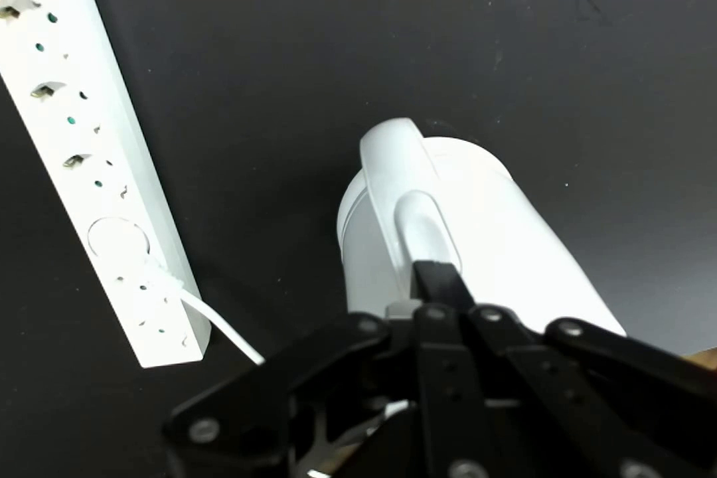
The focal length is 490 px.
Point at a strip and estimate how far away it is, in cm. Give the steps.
Pixel: (100, 198)
Edges: (58, 193), (148, 150)
Span in the image = √((148 - 58)² + (193 - 150)²) = 100 px
True span ≈ 6.0 cm
Depth = focal length × true span / span in the image = 490 × 6.0 / 100 = 29.4 cm
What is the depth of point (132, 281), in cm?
34.0
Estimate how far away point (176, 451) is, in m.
0.079
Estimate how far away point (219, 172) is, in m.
0.339
